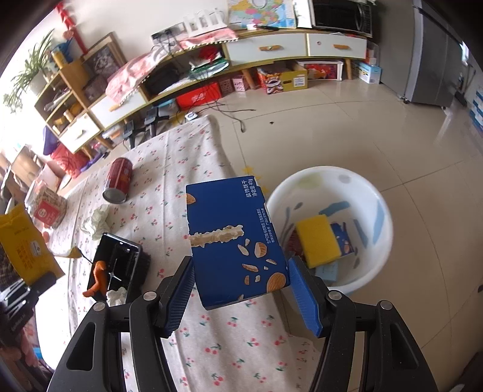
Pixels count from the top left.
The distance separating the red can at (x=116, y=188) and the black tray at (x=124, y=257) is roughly 127 mm.
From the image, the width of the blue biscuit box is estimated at 56 mm.
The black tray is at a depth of 241 mm.
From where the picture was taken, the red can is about 277 mm away.
